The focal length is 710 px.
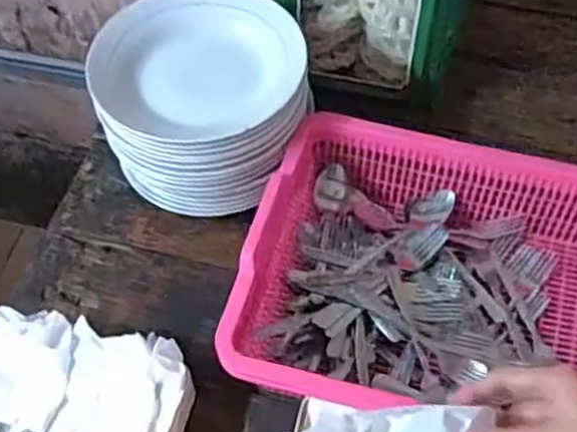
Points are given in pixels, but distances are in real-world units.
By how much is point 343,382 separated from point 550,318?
0.247m

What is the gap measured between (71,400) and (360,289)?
304 mm

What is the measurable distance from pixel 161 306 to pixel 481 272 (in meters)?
0.358

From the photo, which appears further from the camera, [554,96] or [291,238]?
[554,96]

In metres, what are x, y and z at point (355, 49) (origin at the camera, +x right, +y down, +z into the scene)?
(0.088, -0.211, 0.919)

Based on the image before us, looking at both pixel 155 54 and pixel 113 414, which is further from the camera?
pixel 155 54

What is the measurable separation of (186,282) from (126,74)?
23.5 centimetres

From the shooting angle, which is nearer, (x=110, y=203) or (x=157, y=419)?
(x=157, y=419)

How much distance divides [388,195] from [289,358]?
0.226 meters

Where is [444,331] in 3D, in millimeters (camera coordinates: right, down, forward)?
(161, 120, 718)

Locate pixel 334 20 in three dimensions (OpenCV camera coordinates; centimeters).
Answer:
(5.8, -23.8, 88.2)

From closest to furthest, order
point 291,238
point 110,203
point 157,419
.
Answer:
point 157,419
point 291,238
point 110,203

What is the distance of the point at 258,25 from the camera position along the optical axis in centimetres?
76.9

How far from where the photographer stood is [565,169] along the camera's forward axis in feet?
2.625

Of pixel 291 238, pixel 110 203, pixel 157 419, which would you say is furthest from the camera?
pixel 110 203

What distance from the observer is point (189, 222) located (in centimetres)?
84.3

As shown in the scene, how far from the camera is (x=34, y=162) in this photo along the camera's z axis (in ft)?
5.784

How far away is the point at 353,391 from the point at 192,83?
14.33 inches

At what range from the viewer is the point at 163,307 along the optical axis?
2.632ft

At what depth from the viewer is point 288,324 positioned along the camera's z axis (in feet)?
2.376

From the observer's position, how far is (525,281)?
2.493ft

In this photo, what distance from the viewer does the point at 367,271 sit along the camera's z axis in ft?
2.461

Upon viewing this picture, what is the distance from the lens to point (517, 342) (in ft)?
2.374
